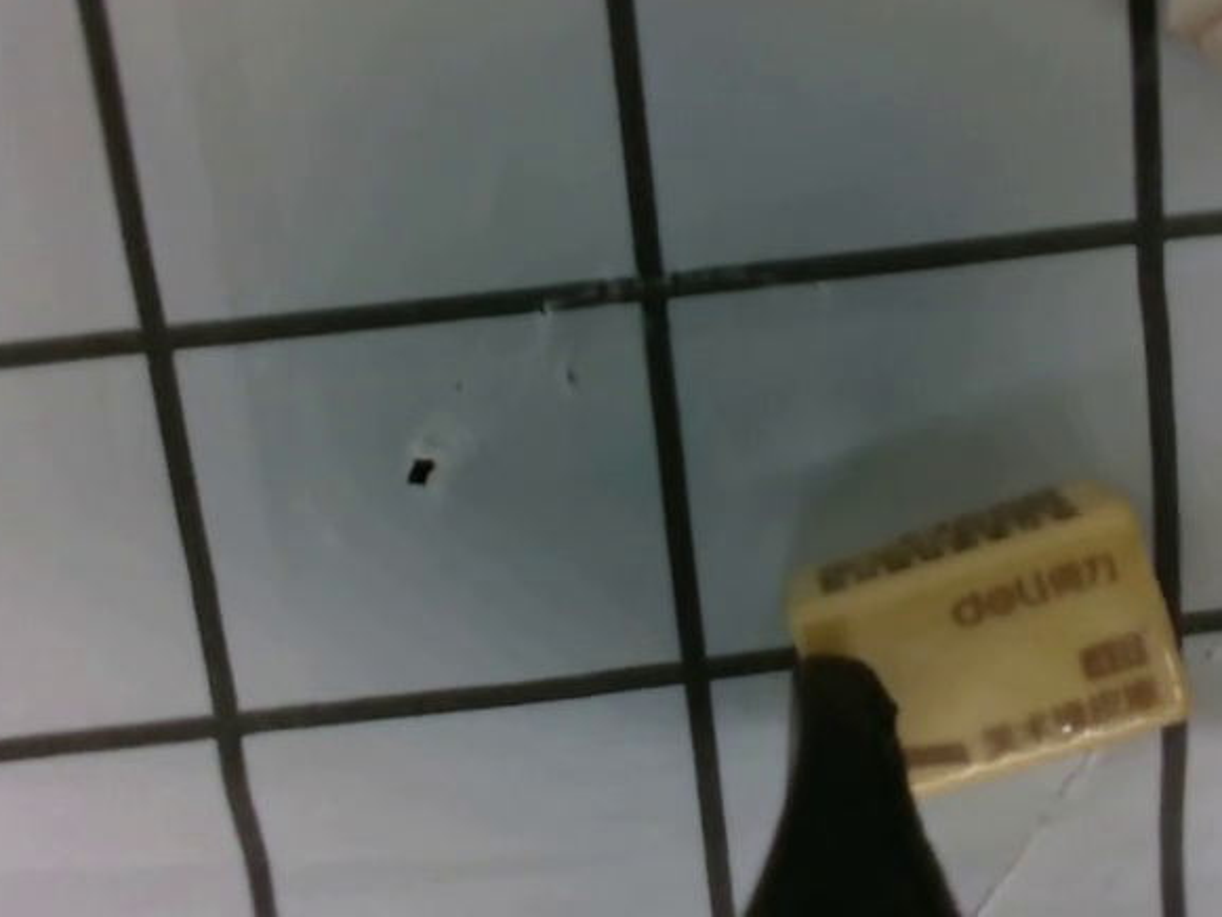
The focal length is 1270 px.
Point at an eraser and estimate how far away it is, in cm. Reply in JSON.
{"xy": [1014, 632], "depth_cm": 11.7}
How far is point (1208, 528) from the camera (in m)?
0.128
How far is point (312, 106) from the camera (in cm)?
11.9
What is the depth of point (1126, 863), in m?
0.134
